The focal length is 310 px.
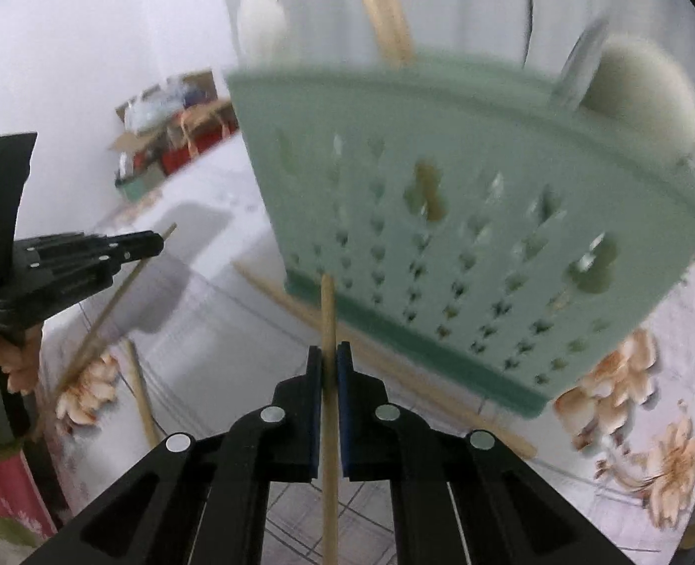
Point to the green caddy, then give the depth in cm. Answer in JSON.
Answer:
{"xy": [455, 229], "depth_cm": 9.5}

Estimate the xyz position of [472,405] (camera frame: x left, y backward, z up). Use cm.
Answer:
(-6.8, -14.7, -6.6)

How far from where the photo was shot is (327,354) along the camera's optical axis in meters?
0.116

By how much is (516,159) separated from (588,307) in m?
0.055

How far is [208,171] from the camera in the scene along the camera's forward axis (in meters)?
0.331

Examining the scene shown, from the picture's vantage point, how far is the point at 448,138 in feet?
0.241

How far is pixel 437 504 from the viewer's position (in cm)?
4.7

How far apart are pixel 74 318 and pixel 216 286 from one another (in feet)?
0.519

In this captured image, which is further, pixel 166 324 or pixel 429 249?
pixel 166 324

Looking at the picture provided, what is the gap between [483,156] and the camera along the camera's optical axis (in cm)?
7.1

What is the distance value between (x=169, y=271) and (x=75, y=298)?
110 mm

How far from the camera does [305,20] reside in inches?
35.72

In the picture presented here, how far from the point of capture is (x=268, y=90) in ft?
0.307

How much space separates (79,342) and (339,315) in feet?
0.729

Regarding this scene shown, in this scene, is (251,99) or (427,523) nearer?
(427,523)

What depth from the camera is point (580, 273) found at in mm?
73

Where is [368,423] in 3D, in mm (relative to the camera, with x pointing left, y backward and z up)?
(-6, -78, -38)

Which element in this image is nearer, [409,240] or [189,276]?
[409,240]
